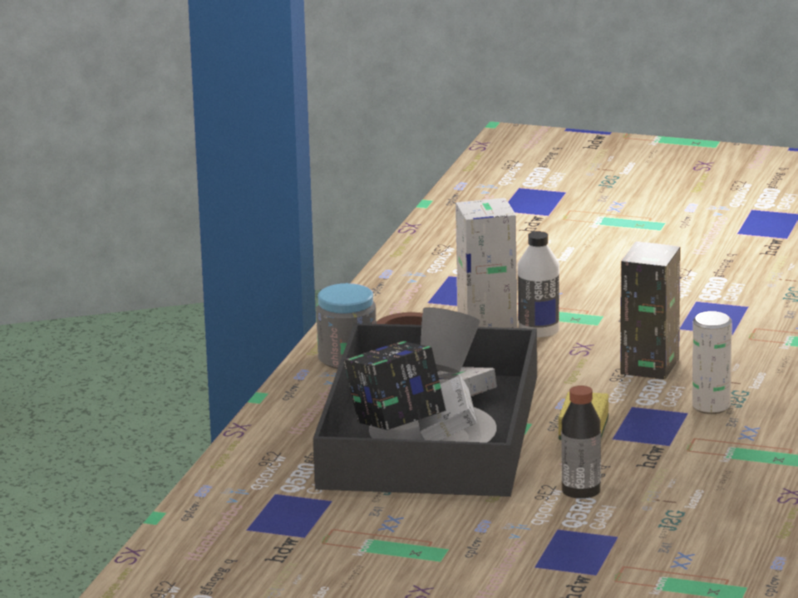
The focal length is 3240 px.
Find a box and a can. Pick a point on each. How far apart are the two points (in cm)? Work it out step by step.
Box: pixel (395, 385), depth ≈ 430.5 cm
Can: pixel (711, 362), depth ≈ 442.9 cm
Offset in the image plane ≈ 43.3 cm
Depth offset = 442.9 - 430.5 = 12.4 cm
Straight-line distance = sqrt(offset in the image plane^2 + depth offset^2) = sqrt(43.3^2 + 12.4^2) = 45.0 cm
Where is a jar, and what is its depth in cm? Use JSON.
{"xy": [341, 318], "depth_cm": 459.4}
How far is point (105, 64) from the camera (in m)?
6.904
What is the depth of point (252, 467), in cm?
434.6
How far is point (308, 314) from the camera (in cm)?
578.1
